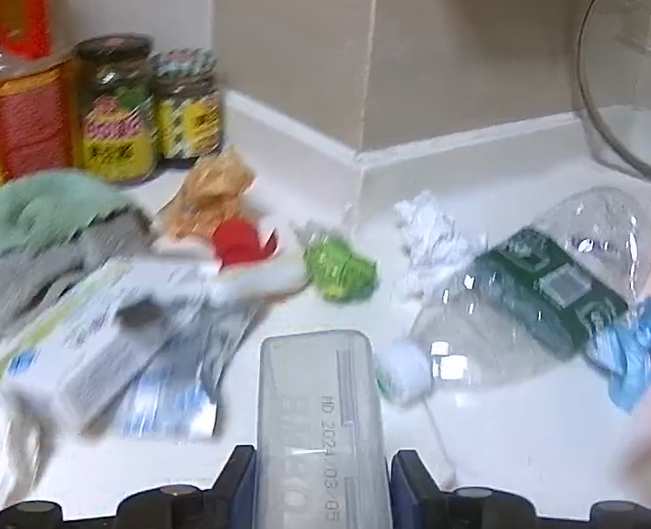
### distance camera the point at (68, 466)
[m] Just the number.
0.287

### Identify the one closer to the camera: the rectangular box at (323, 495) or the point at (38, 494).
rectangular box at (323, 495)

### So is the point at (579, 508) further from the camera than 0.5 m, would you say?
No.

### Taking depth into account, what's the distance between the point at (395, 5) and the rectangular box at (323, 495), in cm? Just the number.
38.7

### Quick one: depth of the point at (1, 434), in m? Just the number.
0.256

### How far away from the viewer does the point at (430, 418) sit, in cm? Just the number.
33.5

